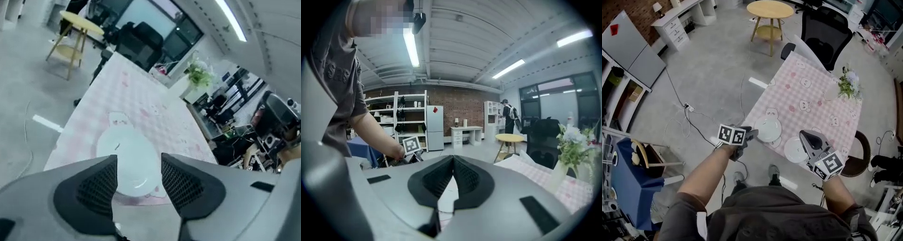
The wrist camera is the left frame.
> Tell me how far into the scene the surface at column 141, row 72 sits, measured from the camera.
67.6 centimetres.
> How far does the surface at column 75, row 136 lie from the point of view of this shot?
16.7 centimetres.
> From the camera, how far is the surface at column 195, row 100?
435.4 centimetres.
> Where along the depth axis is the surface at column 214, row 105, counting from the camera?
537.6 centimetres.
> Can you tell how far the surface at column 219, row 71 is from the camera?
405.9 centimetres.
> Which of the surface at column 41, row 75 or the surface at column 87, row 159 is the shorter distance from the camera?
The surface at column 87, row 159.
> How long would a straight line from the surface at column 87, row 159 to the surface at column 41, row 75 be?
142.4 centimetres.
